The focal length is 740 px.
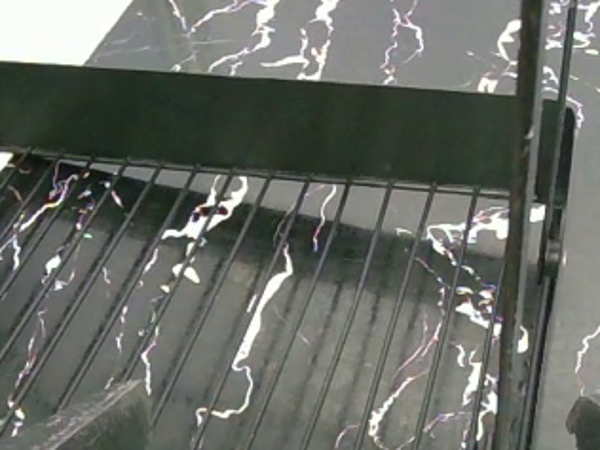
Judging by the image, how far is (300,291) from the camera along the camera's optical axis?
0.297 meters

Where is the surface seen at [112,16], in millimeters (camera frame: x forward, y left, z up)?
(450, 105, 118)

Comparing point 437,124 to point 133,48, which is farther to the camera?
point 133,48

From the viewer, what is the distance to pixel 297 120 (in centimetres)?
30.0

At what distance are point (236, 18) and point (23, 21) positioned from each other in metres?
0.113

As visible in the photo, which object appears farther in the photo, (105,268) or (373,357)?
(105,268)

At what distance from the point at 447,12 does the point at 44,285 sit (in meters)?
0.258

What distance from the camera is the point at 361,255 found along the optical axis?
30.5 cm

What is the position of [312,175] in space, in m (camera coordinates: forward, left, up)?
(0.317, -0.006, 0.020)

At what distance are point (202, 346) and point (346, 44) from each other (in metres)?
0.200

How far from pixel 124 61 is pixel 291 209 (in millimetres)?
151

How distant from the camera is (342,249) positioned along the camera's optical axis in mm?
309

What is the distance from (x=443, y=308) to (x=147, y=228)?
0.439 feet

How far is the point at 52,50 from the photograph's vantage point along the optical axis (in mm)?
438

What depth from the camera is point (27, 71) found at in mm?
333

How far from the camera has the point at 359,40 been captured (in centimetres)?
41.0

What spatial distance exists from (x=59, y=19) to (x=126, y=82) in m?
0.151

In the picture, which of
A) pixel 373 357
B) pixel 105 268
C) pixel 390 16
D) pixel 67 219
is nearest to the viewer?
pixel 373 357

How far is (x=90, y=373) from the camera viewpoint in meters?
0.282

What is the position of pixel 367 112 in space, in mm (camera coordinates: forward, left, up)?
(286, -26, 42)

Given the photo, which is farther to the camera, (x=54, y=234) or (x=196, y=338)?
(x=54, y=234)

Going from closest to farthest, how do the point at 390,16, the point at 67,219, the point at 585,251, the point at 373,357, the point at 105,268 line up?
the point at 373,357 < the point at 585,251 < the point at 105,268 < the point at 67,219 < the point at 390,16

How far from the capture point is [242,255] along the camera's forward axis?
313 mm
